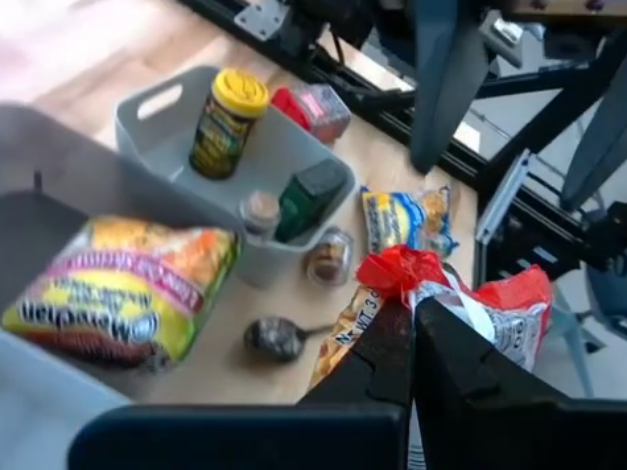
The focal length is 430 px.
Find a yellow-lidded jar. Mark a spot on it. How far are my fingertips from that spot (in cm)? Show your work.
Where the fingertips would meet: pixel (405, 312), depth ≈ 11.0 cm
Yellow-lidded jar: pixel (236, 100), depth ≈ 36.8 cm
Ahead = object depth − fingertip depth = 36.8 − 11.0 = 25.8 cm
Right of the fingertips ≈ -12.1 cm
Down from the fingertips ≈ -13.7 cm
Straight-line distance = √(ahead² + right² + down²) = √(25.8² + (-12.1)² + (-13.7)²) = 31.6 cm
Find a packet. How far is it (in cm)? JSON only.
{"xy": [116, 304], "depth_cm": 26.7}
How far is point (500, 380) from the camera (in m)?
0.064
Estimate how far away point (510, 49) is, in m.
1.004
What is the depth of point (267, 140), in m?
0.447
